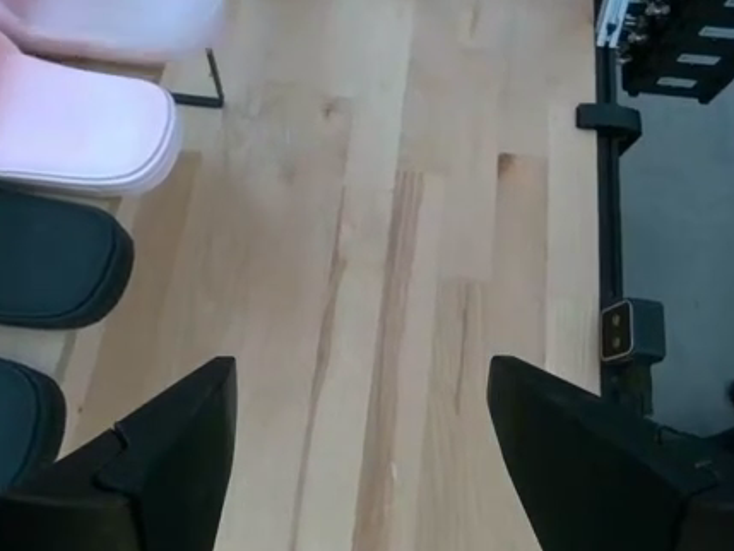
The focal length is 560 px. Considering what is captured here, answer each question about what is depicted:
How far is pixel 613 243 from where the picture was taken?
52.1 cm

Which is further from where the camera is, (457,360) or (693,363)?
(693,363)

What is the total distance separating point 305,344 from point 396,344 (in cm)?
7.7

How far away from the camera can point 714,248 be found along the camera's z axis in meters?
1.478

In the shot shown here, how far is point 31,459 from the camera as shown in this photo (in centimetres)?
26.1

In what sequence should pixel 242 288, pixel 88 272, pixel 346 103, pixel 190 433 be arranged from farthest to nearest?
pixel 346 103 > pixel 242 288 > pixel 88 272 > pixel 190 433

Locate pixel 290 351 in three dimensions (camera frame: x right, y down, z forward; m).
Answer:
(-0.067, 0.065, 0.470)

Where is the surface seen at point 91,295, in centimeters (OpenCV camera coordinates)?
(-15.2, 1.1, 29.1)

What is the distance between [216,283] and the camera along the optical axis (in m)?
0.487

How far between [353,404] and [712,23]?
622 mm

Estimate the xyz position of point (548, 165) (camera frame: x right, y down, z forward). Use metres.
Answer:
(0.171, -0.105, 0.546)

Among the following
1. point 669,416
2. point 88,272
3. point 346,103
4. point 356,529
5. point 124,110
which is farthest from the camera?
point 669,416

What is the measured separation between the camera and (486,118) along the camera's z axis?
0.560 metres

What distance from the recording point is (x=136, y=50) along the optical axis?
14.47 inches

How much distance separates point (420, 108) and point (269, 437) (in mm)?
346

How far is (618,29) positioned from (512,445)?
0.618 m

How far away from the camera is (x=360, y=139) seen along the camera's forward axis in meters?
0.545

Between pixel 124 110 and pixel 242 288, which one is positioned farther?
pixel 242 288

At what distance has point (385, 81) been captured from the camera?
570 millimetres

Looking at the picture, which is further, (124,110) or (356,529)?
(356,529)

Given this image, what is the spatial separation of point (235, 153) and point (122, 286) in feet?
0.848

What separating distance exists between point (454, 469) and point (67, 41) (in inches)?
16.71

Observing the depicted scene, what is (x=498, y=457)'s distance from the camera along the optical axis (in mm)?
451
